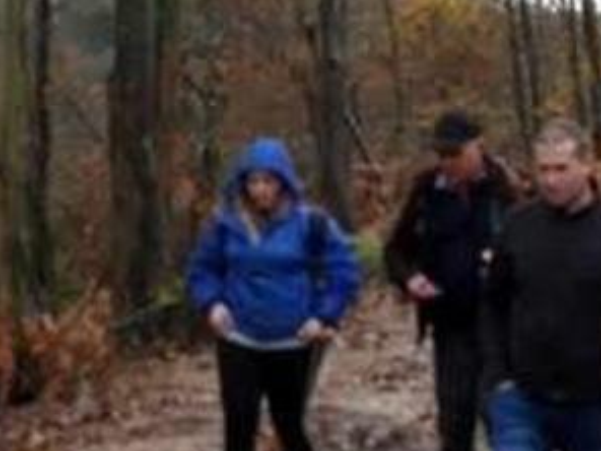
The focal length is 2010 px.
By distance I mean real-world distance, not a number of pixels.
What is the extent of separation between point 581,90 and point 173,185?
12005mm

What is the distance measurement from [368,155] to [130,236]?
44.0 feet

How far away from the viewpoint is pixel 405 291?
8435mm

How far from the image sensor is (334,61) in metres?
21.4

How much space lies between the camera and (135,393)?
1410cm

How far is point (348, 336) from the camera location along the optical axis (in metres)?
16.0

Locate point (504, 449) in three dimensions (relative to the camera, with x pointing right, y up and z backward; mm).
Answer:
(716, -786, -7035)

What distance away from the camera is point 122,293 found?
17690 mm

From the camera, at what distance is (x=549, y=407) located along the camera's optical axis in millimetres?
7010

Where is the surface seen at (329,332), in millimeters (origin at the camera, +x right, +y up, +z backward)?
(124, -445, -8407)

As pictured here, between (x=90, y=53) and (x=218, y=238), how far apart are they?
32.8m

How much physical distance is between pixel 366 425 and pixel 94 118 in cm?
2657

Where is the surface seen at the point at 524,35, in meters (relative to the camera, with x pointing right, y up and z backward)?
(3.73, 3.15, -33.29)

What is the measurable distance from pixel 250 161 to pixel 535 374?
2.00 m

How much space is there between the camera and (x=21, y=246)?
66.8ft

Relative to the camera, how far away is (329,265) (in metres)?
8.43

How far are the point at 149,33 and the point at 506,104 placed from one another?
25.7 m

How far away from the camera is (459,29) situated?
138 ft
